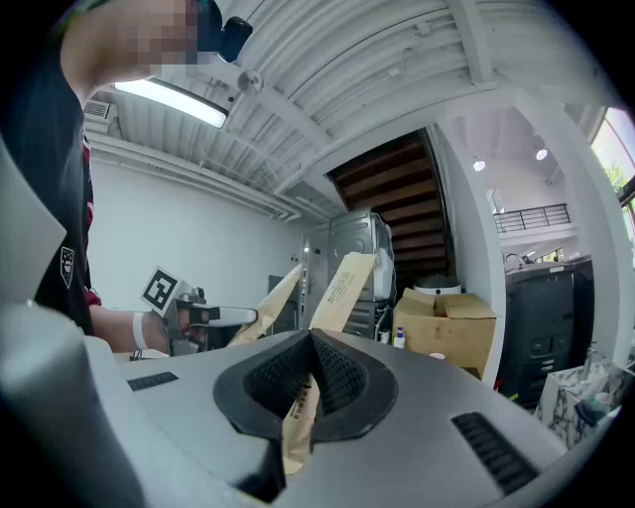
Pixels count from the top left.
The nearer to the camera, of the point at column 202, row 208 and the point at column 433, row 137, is the point at column 433, row 137.
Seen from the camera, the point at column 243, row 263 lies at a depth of 2.23 m.
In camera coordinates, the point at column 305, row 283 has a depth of 3.06 m.
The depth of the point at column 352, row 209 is 2.19 m.
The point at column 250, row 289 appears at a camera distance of 2.24 m.
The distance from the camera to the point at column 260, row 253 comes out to 2.47 m.
